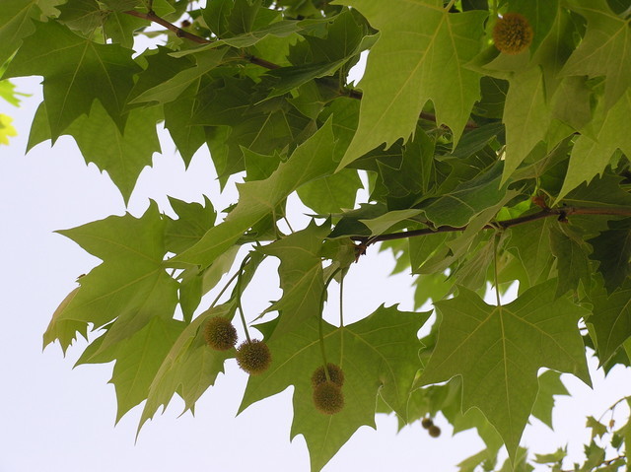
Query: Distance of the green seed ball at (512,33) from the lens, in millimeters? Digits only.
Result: 790
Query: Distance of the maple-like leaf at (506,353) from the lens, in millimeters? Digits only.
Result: 1022
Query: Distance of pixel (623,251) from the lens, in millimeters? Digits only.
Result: 1014
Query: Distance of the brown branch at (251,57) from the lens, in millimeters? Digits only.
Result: 1061
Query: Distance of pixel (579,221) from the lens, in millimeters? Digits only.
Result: 1026
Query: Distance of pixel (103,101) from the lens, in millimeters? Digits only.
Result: 1108
